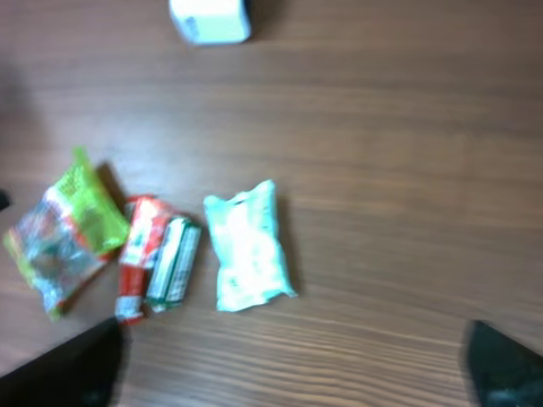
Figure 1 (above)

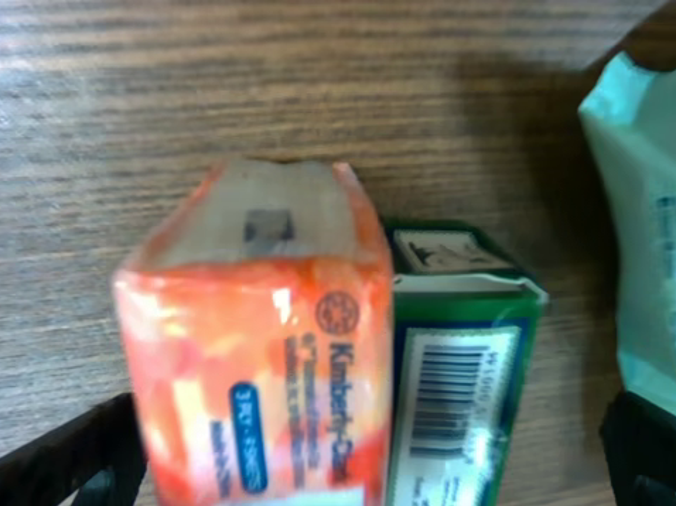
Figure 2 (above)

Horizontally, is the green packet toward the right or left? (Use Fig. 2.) Right.
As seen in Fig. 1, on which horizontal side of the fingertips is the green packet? Left.
